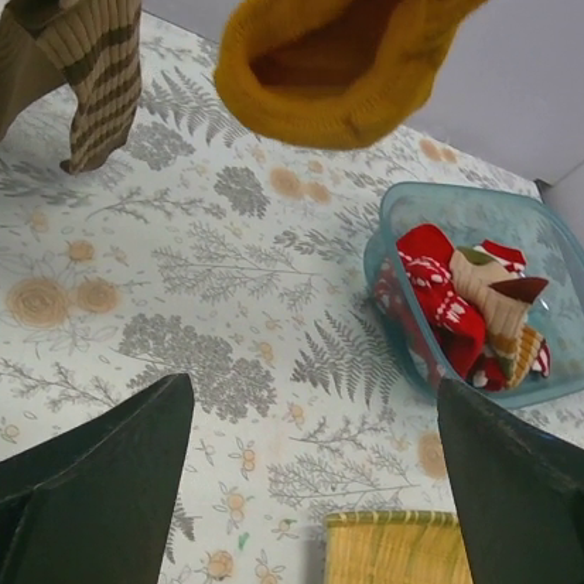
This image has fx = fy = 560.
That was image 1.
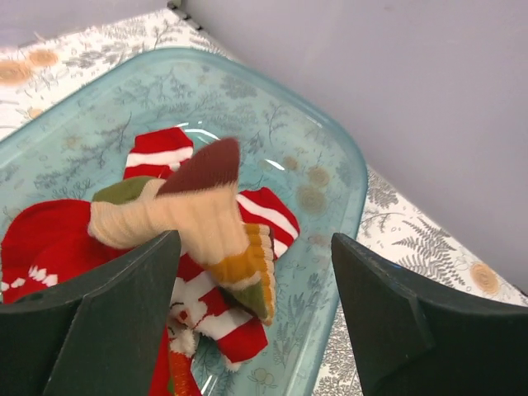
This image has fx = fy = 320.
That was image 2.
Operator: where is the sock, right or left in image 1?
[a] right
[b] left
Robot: b
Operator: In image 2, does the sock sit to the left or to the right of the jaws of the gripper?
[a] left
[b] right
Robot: a
